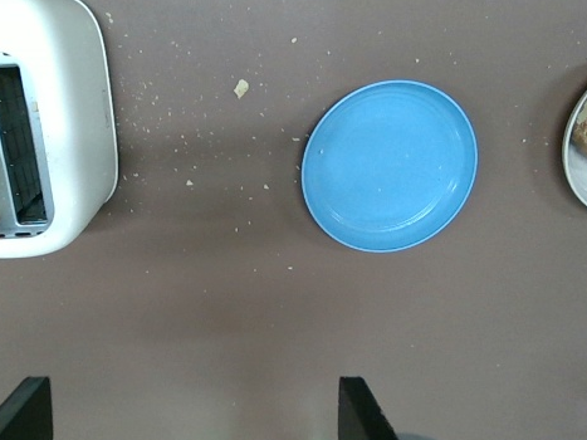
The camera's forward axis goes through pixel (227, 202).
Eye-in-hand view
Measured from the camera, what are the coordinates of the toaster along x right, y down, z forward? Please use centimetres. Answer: -15.2, -12.1, 36.2
